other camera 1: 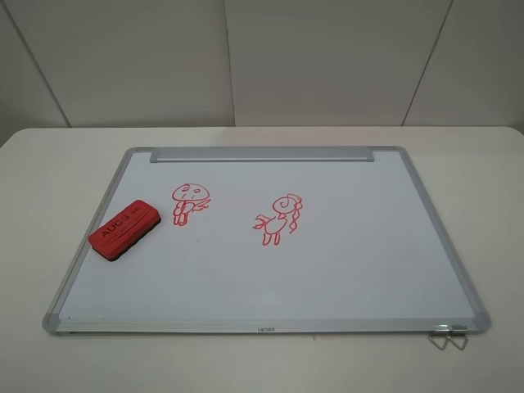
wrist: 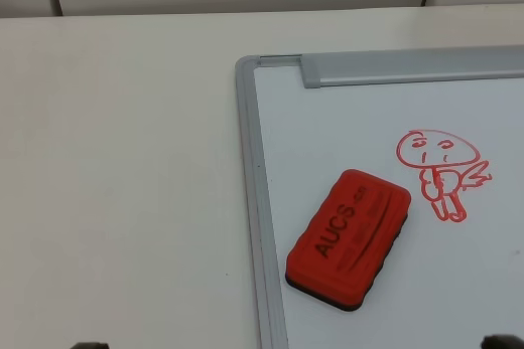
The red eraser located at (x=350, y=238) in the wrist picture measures 5.8 centimeters across.
